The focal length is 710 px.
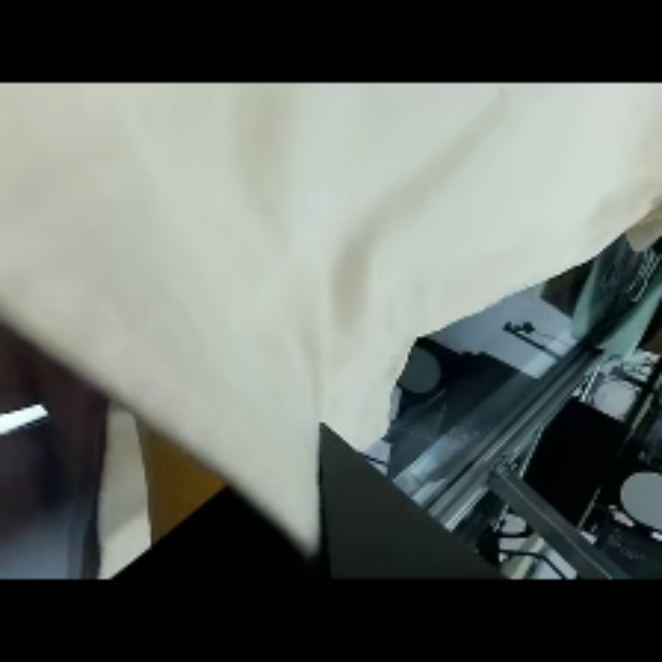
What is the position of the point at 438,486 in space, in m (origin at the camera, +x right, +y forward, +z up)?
(0.106, 0.577, -0.117)

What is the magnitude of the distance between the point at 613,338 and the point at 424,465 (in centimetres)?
43.1

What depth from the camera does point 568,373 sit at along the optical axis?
0.794 m

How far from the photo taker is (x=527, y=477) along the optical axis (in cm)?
76.4

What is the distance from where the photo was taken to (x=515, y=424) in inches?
26.61

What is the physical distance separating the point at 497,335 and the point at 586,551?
18.7 centimetres

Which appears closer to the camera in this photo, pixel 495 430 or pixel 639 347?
pixel 495 430

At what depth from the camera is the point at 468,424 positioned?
1.878 ft

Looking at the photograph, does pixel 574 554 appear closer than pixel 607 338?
Yes

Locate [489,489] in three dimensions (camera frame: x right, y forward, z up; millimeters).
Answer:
(156, 612, -127)

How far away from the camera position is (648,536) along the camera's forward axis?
27.47 inches

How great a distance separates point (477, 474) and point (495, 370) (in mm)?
99

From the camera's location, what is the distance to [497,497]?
0.620 meters

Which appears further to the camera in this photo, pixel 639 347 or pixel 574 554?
pixel 639 347

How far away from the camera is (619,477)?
2.337 ft

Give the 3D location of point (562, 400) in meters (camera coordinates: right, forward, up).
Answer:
(0.269, 0.751, -0.061)

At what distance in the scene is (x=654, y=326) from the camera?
85.4 centimetres

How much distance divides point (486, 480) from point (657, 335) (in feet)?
1.266

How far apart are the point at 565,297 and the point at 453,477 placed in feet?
0.662

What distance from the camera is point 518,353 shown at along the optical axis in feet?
1.993

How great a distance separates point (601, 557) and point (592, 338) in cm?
34.4
